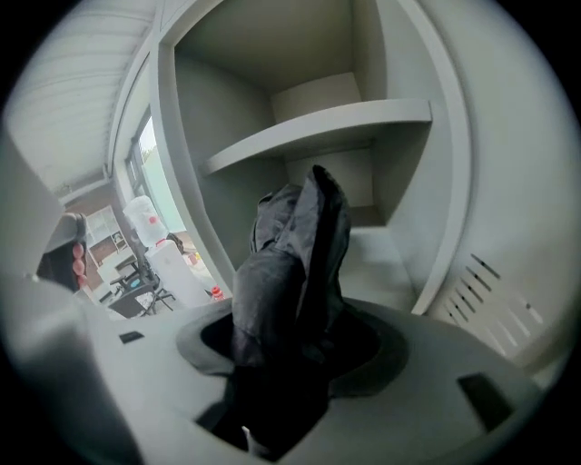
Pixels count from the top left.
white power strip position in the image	Not found.
depth to pixel (x=287, y=113)	37 centimeters.
measured depth of the black collapsed umbrella at (x=290, y=255)	8 centimeters.
